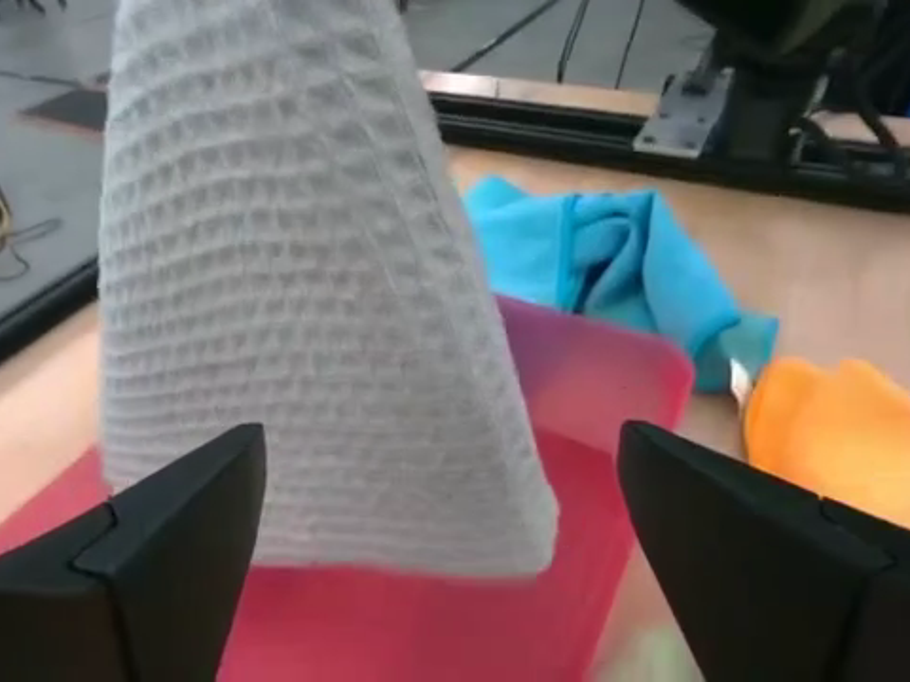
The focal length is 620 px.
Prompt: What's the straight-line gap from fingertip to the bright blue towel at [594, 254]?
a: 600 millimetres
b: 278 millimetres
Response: b

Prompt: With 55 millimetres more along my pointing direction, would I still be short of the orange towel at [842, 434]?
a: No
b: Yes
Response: b

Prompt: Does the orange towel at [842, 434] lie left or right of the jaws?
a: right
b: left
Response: a

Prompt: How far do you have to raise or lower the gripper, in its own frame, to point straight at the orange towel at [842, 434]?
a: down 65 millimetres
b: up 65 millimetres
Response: a

